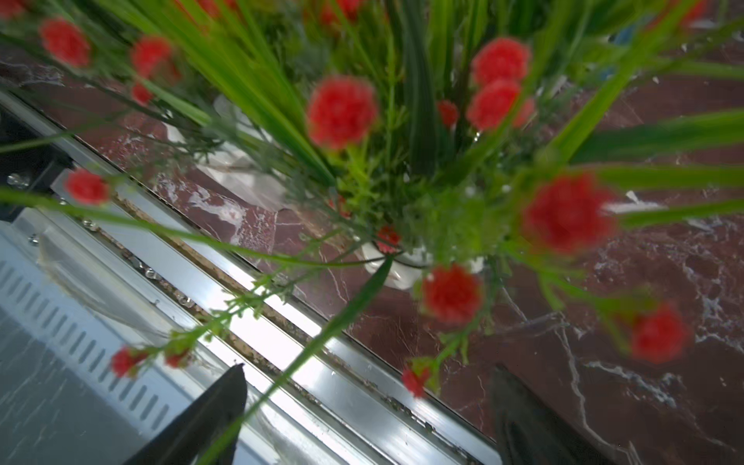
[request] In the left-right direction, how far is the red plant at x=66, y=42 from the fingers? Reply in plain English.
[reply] It's 7.2 cm left.
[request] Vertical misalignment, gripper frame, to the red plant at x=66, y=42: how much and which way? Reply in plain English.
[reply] 9.7 cm up.
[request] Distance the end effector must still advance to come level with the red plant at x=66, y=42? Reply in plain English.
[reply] Something like 1.1 cm.
